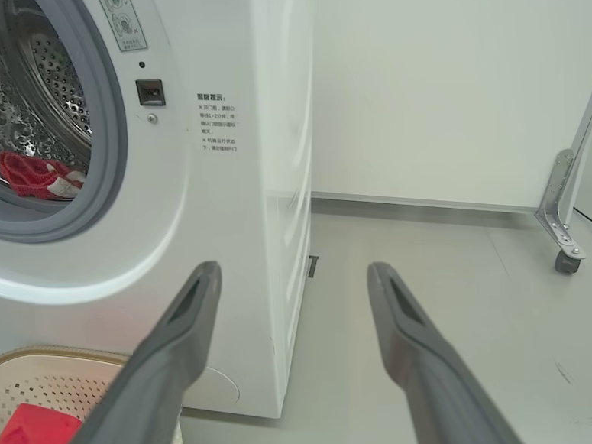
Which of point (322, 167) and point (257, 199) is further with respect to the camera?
point (322, 167)

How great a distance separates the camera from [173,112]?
1.027 feet

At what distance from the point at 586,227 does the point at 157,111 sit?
1.142 meters

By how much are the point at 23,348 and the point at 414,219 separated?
916 mm

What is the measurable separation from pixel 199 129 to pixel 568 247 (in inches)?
33.98

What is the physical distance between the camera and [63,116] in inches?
23.83

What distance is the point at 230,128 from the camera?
300mm

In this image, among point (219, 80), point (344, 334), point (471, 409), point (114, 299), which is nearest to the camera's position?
point (471, 409)

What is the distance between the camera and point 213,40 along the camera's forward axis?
0.272m

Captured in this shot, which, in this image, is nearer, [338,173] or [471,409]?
[471,409]

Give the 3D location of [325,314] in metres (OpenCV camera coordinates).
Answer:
(0.057, 0.180, 0.725)

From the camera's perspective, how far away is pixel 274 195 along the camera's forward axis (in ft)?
1.189

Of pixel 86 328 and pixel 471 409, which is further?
pixel 86 328

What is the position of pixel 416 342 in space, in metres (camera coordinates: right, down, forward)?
(0.028, 0.028, 0.086)

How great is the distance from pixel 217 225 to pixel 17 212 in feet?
0.835

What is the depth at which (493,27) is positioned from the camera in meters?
0.754

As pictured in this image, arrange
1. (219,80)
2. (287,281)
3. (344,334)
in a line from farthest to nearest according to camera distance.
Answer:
(344,334) > (287,281) > (219,80)

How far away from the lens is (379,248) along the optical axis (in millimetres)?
923

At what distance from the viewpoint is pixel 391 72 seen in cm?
82.1

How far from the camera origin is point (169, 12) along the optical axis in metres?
0.266

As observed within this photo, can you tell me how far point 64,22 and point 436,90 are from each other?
72.2cm

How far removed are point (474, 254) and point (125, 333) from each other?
791 mm

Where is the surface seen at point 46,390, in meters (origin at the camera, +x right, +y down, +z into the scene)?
(-0.344, 0.231, 0.474)
